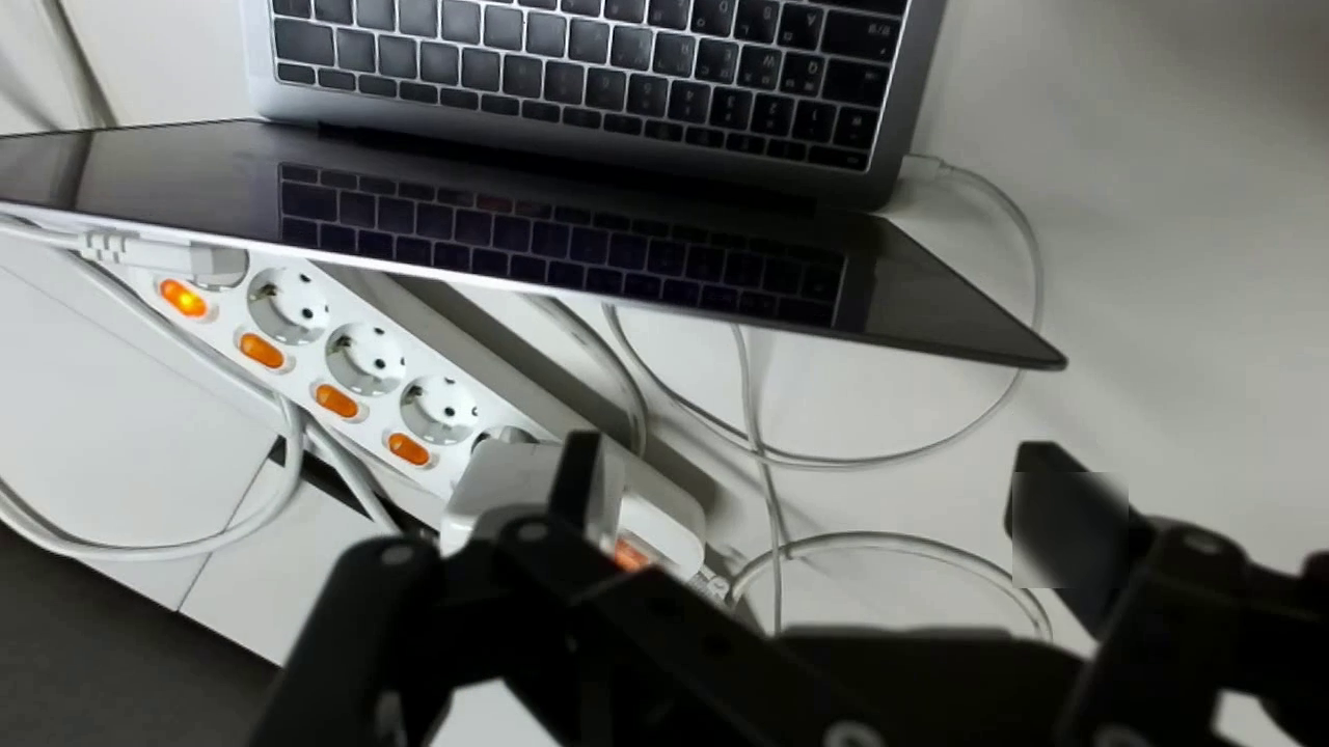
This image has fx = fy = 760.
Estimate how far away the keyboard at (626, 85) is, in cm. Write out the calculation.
Physical span: about 27.1 cm
Opposite edges: (300, 85), (887, 85)
Span in the image = 887 - 300 = 587 px
Depth = focal length * physical span / span in the image = 760 * 27.1 / 587 = 35.1 cm
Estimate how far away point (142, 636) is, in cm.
51.6
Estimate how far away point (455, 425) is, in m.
0.399
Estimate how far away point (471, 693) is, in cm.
53.4
